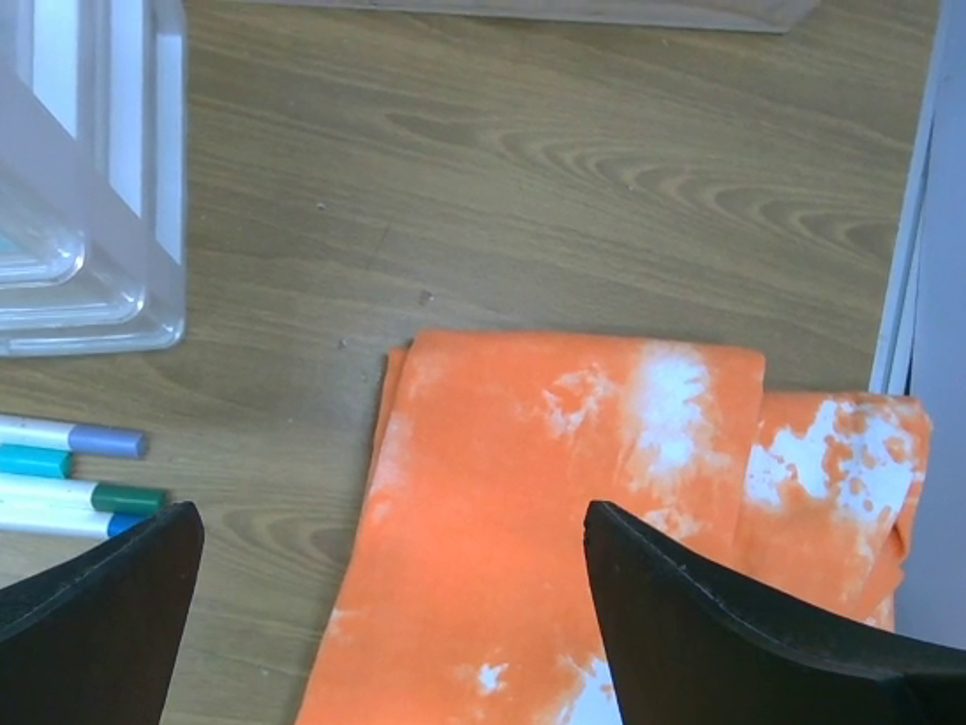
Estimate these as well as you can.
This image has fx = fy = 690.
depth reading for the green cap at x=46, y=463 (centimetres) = 30.9
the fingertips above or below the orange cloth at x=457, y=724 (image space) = above
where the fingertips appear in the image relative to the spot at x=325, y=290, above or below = below
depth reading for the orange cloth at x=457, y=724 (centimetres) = 31.6
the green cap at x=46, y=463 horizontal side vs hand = left
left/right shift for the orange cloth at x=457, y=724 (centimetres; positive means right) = 2.5
